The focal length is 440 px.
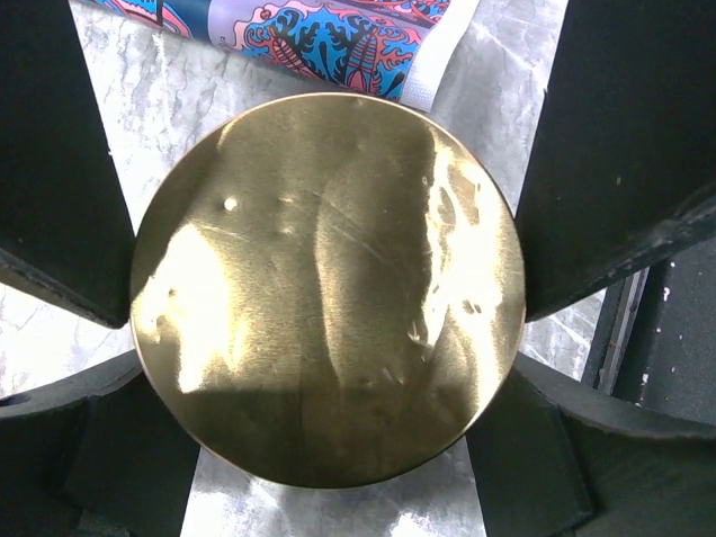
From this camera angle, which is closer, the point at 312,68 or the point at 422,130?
the point at 422,130

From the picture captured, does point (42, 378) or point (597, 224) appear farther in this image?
point (42, 378)

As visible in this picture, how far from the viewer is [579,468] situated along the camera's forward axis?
0.066m

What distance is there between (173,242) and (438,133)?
0.195 feet

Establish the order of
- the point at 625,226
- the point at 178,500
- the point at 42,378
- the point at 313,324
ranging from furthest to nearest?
the point at 42,378 → the point at 178,500 → the point at 313,324 → the point at 625,226

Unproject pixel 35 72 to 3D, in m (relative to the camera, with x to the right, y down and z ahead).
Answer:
(-0.047, -0.029, 0.064)

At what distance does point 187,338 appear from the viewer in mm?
86

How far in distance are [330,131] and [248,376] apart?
2.09 inches

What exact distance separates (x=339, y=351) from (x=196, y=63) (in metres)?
0.141

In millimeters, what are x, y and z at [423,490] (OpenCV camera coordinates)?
(22, 74, 146)

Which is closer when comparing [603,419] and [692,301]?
[603,419]

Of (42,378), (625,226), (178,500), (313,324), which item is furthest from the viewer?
(42,378)

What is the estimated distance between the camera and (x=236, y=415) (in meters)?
0.084

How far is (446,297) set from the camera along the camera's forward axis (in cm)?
8.8

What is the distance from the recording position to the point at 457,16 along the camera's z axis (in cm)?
17.1

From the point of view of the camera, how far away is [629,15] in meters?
0.065

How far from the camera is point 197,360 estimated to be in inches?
3.36

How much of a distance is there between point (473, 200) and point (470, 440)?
7.6 centimetres

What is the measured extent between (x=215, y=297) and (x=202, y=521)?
10.0 cm

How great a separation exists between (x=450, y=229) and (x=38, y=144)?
7.2 cm

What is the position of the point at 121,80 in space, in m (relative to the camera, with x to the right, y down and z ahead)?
(-0.092, -0.073, 0.169)

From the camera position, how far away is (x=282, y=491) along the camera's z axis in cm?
14.6

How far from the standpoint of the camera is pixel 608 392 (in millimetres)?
153
